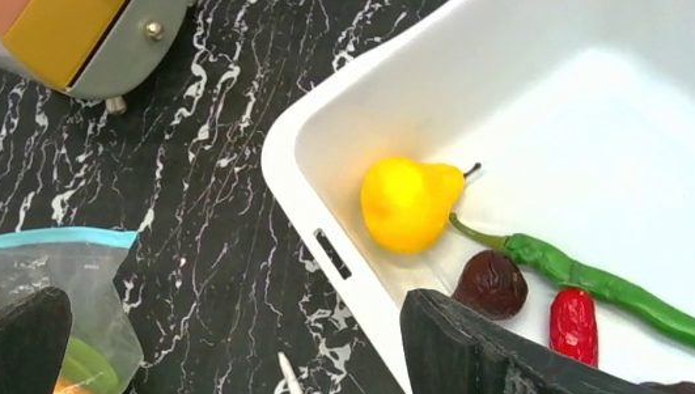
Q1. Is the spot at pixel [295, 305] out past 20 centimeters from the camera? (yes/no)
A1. Yes.

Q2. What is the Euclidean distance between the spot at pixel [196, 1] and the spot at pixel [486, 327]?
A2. 65.3 centimeters.

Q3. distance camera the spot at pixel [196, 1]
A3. 67.7 centimeters.

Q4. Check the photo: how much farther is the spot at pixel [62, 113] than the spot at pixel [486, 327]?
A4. 54.6 centimeters.

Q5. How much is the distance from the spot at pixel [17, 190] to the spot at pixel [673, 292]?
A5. 65.1 centimeters.

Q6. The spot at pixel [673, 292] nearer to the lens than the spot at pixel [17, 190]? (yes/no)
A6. Yes.

